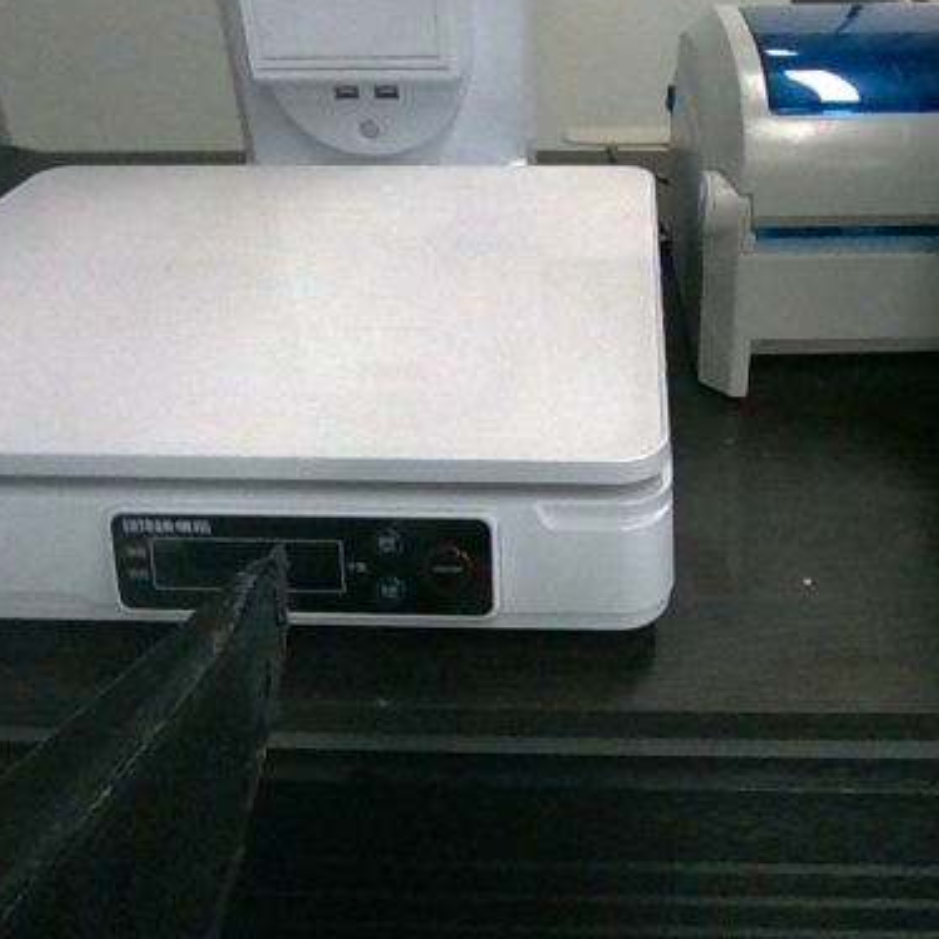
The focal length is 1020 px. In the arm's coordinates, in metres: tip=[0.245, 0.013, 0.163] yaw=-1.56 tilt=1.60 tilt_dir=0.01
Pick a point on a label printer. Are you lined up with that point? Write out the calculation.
Label printer: at (867, 187)
Where the gripper would land if lowered vertically: below the picture
Gap right in the picture ≈ 0.112 m
Gap up in the picture ≈ 0.377 m
Picture right, in the arm's axes = (cos(yaw), sin(yaw)) = (cos(-1.56), sin(-1.56)) = (0.011, -1.000)
Picture up, in the arm's axes = (-sin(yaw), cos(yaw)) = (1.000, 0.011)
Move = gap right · picture right + gap up · picture up = 0.112 · (0.011, -1.000) + 0.377 · (1.000, 0.011) = (0.378, -0.108) m
New position = tip + move = (0.245, 0.013) + (0.378, -0.108) = (0.623, -0.095) m
Distance to move = √(0.378² + (-0.108)²) = 0.393 m
Lined up (within 0.02 m)? 0.393 ≥ 0.02, so no
